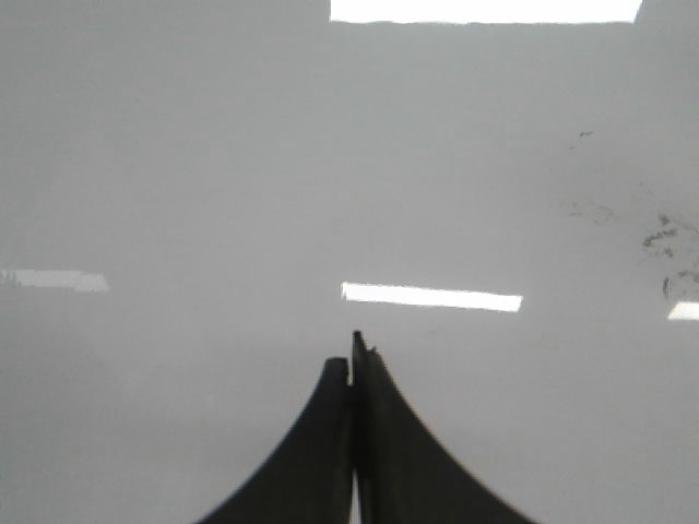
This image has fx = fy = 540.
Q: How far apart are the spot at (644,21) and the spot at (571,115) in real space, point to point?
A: About 3.5 in
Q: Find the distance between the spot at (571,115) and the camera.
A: About 15.6 in
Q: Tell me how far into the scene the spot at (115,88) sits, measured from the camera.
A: About 16.5 in
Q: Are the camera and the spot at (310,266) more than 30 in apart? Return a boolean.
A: False
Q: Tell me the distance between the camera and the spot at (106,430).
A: About 15.3 in
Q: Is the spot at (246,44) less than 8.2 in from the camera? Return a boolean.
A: False
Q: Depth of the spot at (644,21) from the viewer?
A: About 15.8 in
